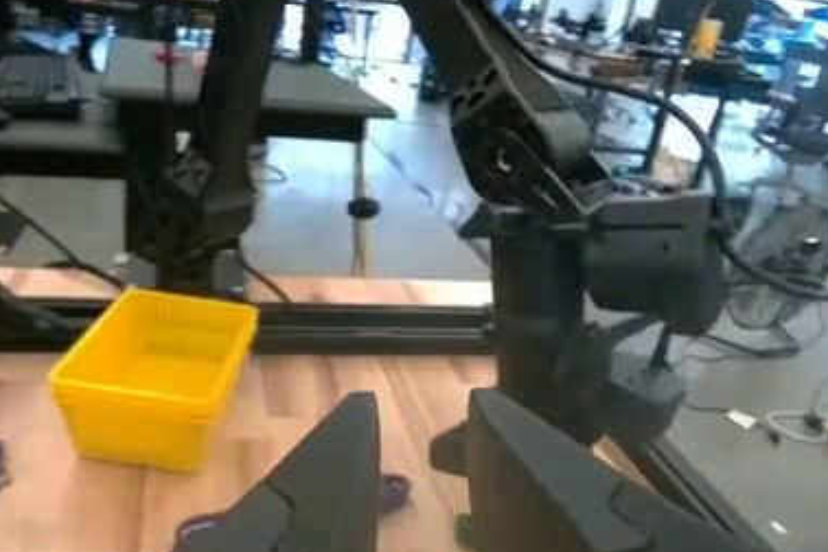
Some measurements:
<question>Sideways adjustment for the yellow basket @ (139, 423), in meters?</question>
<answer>Left 0.16m.</answer>
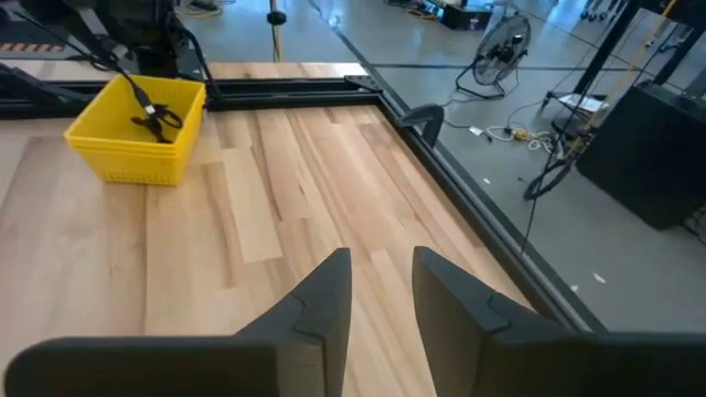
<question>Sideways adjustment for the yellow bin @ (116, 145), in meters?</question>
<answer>Left 0.26m.</answer>
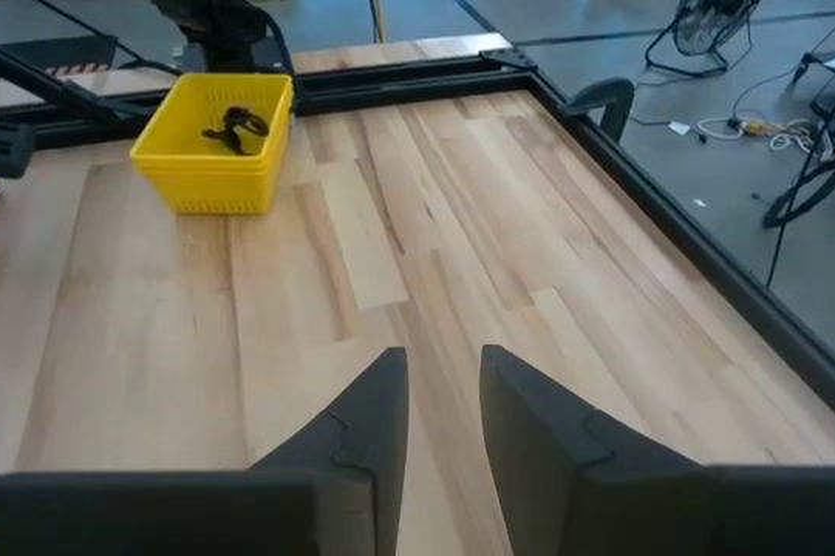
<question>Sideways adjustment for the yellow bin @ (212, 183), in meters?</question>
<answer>Left 0.17m.</answer>
